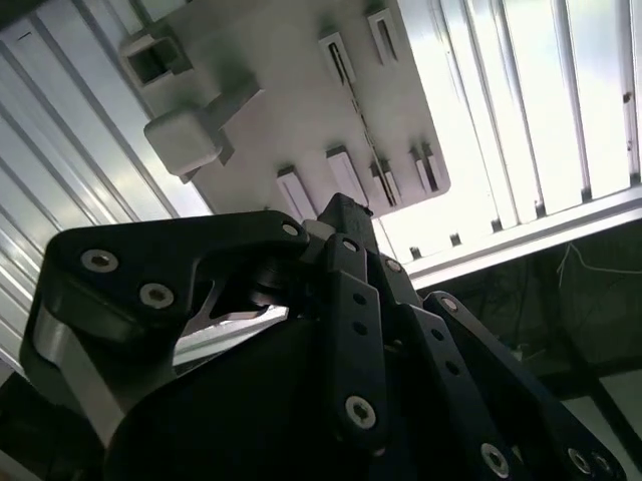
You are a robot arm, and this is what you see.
Checking: how far is the spot at pixel 139,227 from my camera right now (millimetres)? Format: JSON
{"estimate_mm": 88}
What is the distance between the camera and the spot at pixel 328,403 (millimetres)? Format: JSON
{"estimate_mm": 65}
Is the distance from the camera to the spot at pixel 88,201 smaller than the distance from the camera to the spot at pixel 394,365? Format: JSON
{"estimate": false}
Report the point-to-point distance between the spot at pixel 139,227 and the spot at pixel 328,403. In millimetres, please. Format: JSON
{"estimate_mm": 56}
Along the viewing direction, how far away is the spot at pixel 508,188 (millimetres)? Format: JSON
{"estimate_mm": 355}
between the spot at pixel 297,248 and the spot at pixel 205,88 which is further from camera
Format: JSON
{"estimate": "spot at pixel 205,88"}
